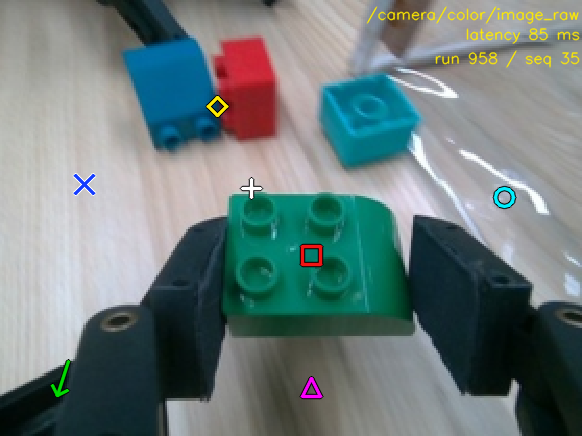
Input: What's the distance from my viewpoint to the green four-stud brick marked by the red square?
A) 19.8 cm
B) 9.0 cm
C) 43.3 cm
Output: B)
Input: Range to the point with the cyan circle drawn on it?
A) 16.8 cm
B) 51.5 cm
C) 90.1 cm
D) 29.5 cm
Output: A)
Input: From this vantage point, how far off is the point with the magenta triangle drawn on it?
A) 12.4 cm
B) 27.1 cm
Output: A)
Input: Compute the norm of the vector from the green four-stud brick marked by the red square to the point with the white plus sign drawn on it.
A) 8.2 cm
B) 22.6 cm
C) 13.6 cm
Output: A)
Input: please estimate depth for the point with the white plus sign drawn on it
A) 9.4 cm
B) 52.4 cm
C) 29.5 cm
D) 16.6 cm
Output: D)
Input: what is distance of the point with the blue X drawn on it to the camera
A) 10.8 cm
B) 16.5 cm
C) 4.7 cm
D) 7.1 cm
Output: B)
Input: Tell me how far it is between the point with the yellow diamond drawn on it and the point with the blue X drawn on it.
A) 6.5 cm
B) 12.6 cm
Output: A)
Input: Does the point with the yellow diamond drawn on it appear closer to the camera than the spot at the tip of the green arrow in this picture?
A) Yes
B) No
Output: B)
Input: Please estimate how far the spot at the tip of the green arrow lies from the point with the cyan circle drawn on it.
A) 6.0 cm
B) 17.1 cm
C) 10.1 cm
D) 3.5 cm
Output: B)
